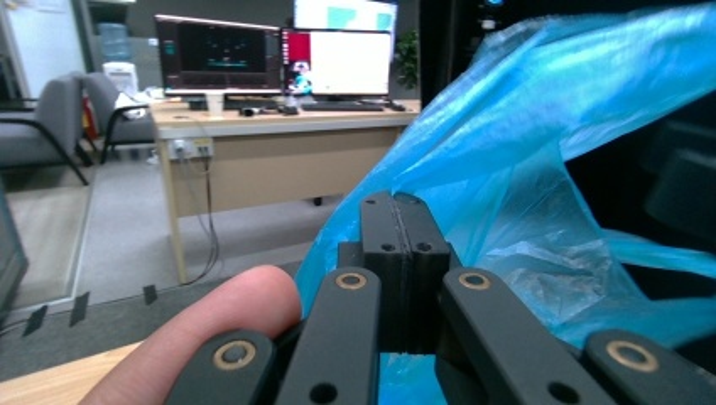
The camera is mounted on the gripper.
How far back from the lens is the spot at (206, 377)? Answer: 0.05 metres
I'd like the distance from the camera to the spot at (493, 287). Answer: 0.07 metres
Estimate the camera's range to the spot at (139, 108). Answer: 3.24 metres
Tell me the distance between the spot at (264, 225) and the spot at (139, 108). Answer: 1.93 metres
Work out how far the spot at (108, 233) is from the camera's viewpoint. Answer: 2.08 metres
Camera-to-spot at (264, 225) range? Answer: 2.28 metres
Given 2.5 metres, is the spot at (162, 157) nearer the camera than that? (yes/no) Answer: yes
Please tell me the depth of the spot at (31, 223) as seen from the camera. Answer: 2.13 metres
